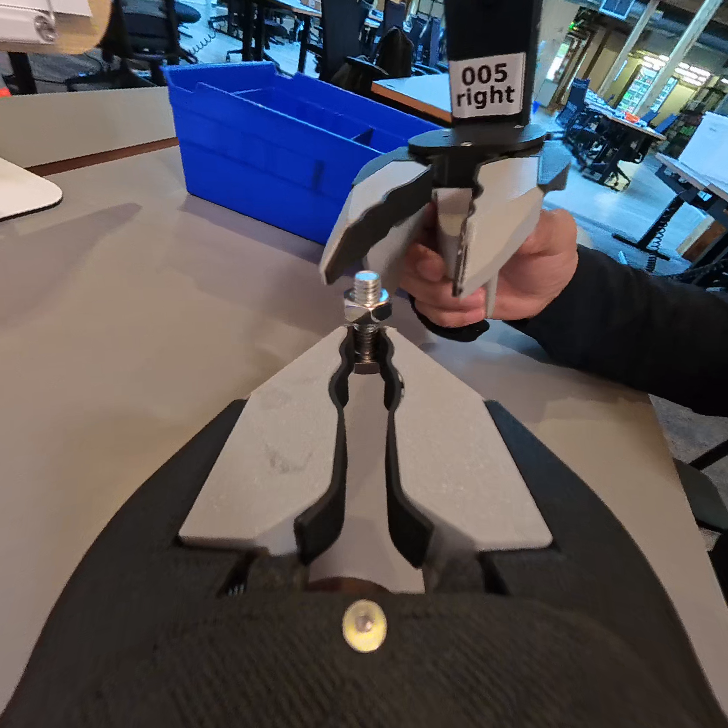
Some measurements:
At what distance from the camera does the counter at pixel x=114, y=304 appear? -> 25.3 cm
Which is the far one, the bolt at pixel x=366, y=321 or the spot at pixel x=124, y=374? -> the spot at pixel x=124, y=374
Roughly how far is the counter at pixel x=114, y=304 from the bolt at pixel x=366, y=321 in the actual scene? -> 20.9 cm
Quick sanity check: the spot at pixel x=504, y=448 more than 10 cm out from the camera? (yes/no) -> no
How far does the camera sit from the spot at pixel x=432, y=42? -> 385.8 cm
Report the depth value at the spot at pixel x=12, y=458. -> 17.0 cm
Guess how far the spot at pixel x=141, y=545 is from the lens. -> 6.3 cm
